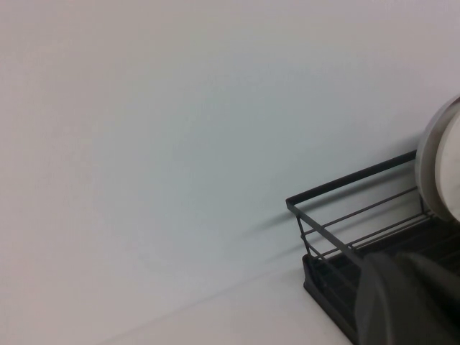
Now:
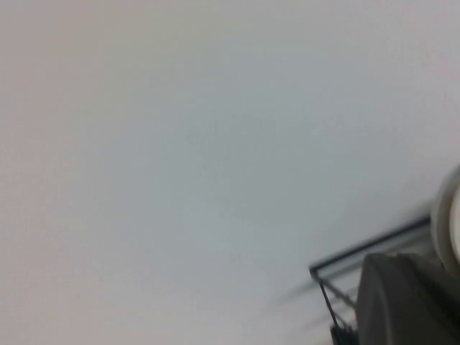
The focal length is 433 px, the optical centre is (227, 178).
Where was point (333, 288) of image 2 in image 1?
[310, 221]
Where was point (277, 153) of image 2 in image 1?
[262, 75]
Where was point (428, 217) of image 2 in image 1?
[413, 152]
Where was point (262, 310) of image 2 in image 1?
[236, 240]
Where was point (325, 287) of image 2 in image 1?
[302, 220]
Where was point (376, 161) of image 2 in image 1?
[367, 90]
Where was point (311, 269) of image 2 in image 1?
[288, 202]
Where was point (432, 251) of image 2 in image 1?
[414, 186]
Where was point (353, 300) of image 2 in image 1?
[328, 232]
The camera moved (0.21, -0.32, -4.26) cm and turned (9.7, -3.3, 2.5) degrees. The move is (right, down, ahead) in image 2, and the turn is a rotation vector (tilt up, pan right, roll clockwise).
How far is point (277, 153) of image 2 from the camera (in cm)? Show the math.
In image 1: (262, 75)
Lens distortion: small
With the camera's turn undone = (262, 75) rotated by (-9.7, 3.3, -2.5) degrees = (283, 148)
Shift in x = 283 - 277 = 6 px, too small to triangulate
Estimated depth ≈ 58.4 cm
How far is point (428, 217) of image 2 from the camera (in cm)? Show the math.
In image 1: (413, 152)
Lens distortion: small
With the camera's turn undone = (413, 152) rotated by (-9.7, 3.3, -2.5) degrees = (444, 217)
Shift in x = 444 - 428 = 16 px
Pixels from centre = 444 - 227 = 217 px
Depth = (focal length * move right - pixels from centre * move ahead) / shift = (433 * 0.21 - 217 * (-4.26)) / 16 = (90.93 - (-924.42)) / 16 = 1015.35 / 16 = 63.5 cm
